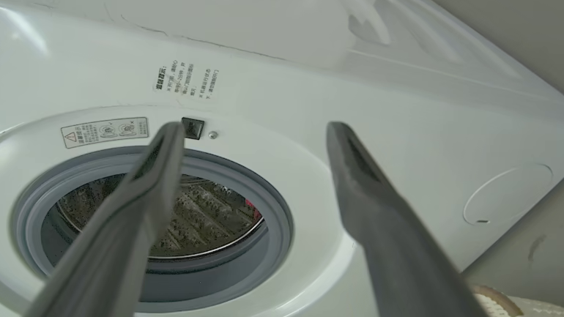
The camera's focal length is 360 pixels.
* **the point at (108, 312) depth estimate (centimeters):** 6.4
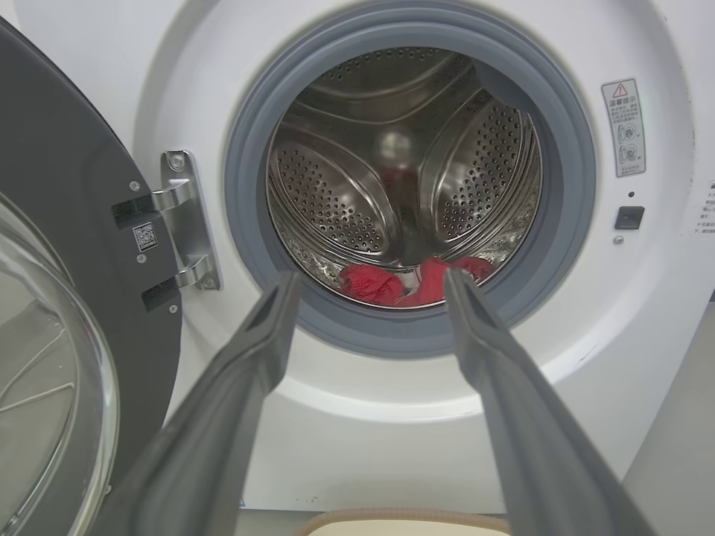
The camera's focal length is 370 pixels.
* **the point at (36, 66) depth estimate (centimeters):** 22.1
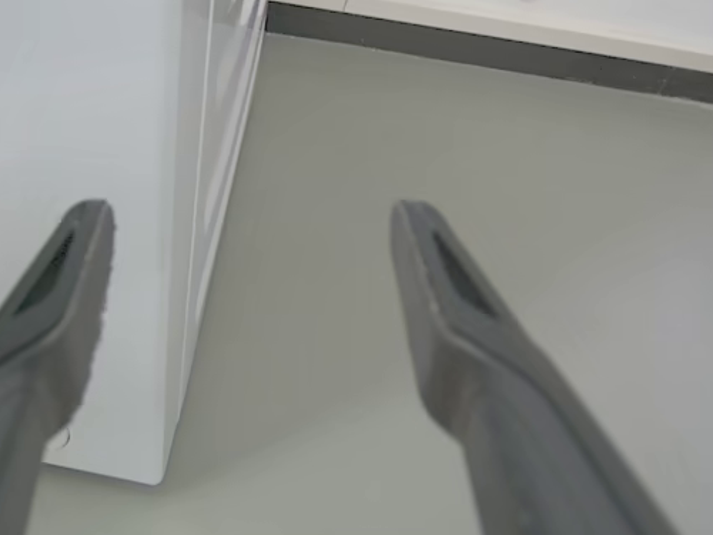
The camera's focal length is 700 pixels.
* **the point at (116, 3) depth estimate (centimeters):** 18.8
